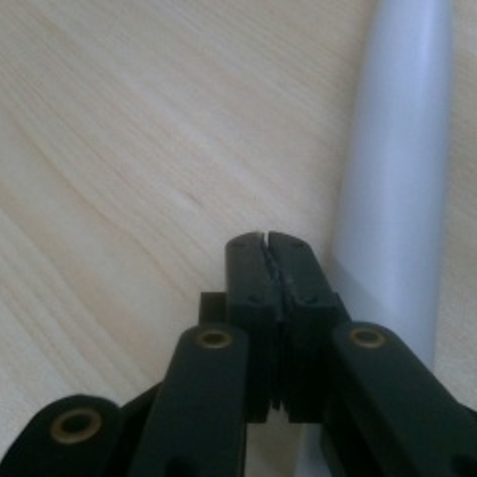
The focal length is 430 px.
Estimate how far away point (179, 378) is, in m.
0.06
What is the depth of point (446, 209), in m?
0.12
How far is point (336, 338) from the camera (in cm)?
7.0
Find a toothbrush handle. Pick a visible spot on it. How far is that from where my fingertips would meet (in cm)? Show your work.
Where the fingertips would meet: at (258, 263), depth ≈ 11.2 cm
Toothbrush handle: at (396, 169), depth ≈ 11.4 cm
Forward = object depth - fingertip depth = 11.4 - 11.2 = 0.2 cm
Right of the fingertips ≈ 3.7 cm
Down from the fingertips ≈ -2.5 cm
Distance = √(forward² + right² + down²) = √(0.2² + 3.7² + (-2.5)²) = 4.5 cm
